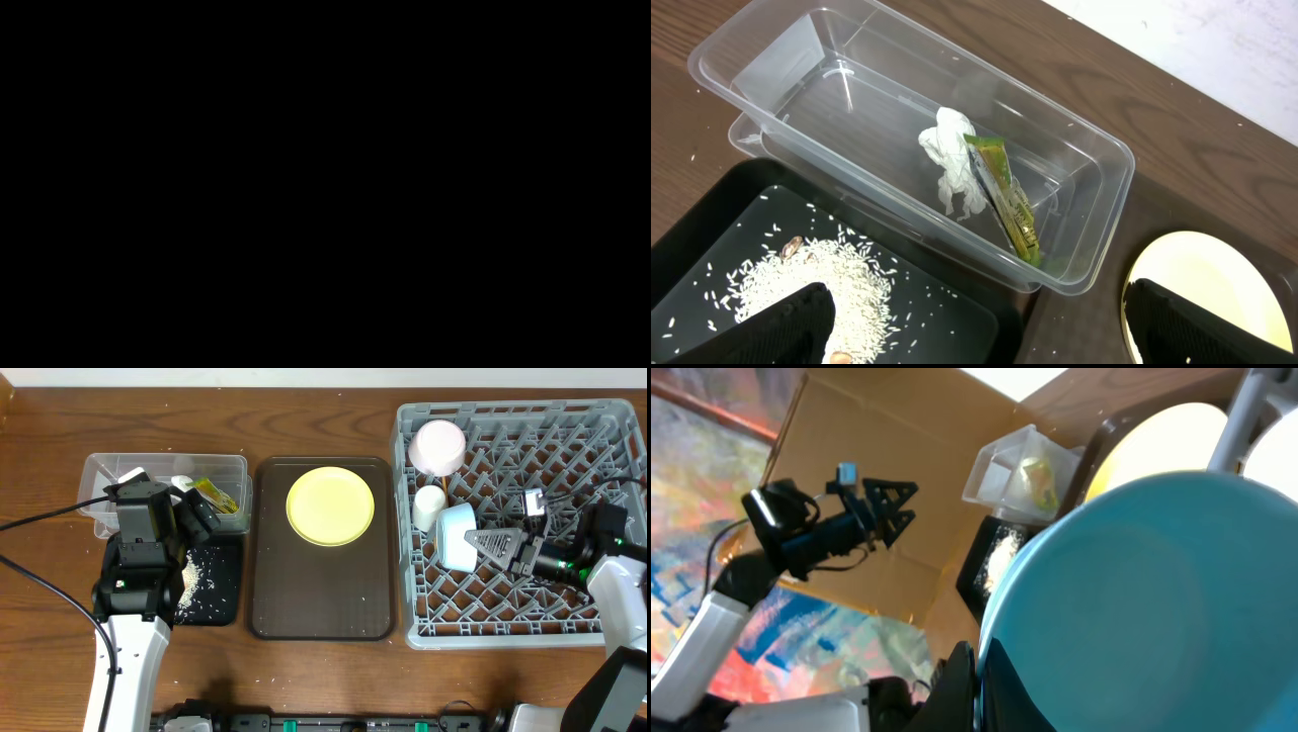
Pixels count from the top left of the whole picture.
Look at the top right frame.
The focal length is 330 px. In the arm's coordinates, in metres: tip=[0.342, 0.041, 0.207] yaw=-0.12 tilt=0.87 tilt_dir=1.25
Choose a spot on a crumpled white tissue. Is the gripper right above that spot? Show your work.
Crumpled white tissue: at (953, 160)
Where the gripper would land: (918, 310)
Offset right in the picture: about 0.019 m
Offset up in the picture: about 0.130 m
Picture right, in the arm's axes = (cos(yaw), sin(yaw)) = (cos(-0.12), sin(-0.12)) = (0.993, -0.120)
Picture up, in the arm's axes = (-sin(yaw), cos(yaw)) = (0.120, 0.993)
Move = offset right * picture right + offset up * picture up = 0.019 * (0.993, -0.120) + 0.130 * (0.120, 0.993) = (0.034, 0.127) m
New position = tip + move = (0.342, 0.041) + (0.034, 0.127) = (0.376, 0.168) m
Length of the move = sqrt(0.034^2 + 0.127^2) = 0.131 m
Lined up (within 0.02 m)? 0.131 >= 0.02, so no
